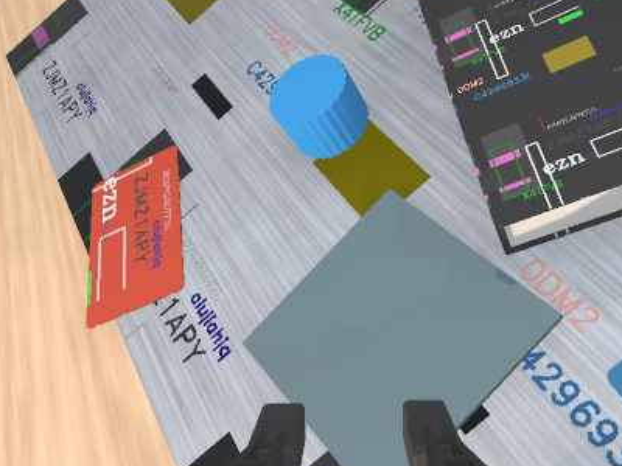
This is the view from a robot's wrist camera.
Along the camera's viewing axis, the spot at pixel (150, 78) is 34.1 centimeters out.
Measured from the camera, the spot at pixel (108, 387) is 24.5 centimeters away.
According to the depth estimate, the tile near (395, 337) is 19.1 centimeters from the camera.
